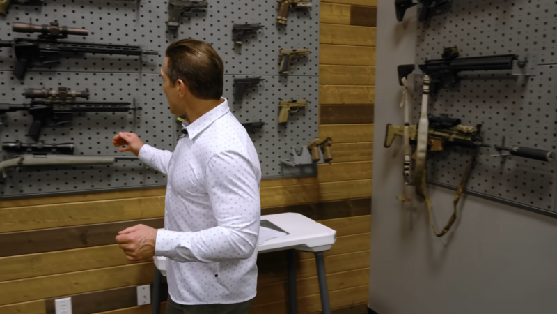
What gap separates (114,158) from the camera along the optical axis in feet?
7.15

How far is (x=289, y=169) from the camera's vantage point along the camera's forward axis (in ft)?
8.63

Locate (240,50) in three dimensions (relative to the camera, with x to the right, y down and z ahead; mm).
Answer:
(-216, -605, 2441)

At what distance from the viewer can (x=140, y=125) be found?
2.27 m

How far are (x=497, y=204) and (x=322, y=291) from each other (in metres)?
0.96

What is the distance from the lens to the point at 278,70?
254 centimetres

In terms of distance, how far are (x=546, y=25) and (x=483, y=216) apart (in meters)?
0.89

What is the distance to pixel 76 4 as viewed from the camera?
2.08 meters

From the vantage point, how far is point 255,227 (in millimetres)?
1346

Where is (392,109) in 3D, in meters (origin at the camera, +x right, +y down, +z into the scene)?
(0.71, -0.30, 2.68)

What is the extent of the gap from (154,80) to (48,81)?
50 centimetres

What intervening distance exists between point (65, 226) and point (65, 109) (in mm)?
596

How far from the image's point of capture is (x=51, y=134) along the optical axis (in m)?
2.10

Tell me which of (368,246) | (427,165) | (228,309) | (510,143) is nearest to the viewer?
(228,309)

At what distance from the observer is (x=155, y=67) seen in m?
2.27

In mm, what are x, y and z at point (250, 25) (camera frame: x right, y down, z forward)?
(-157, -733, 2393)

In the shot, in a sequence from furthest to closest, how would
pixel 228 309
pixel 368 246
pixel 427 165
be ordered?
pixel 368 246 > pixel 427 165 > pixel 228 309

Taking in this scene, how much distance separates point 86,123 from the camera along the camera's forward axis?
2156 mm

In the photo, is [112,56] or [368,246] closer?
[112,56]

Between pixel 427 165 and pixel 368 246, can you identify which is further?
pixel 368 246

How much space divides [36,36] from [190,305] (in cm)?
148

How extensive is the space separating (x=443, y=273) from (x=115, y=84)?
2.01 meters

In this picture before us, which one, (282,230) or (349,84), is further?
(349,84)
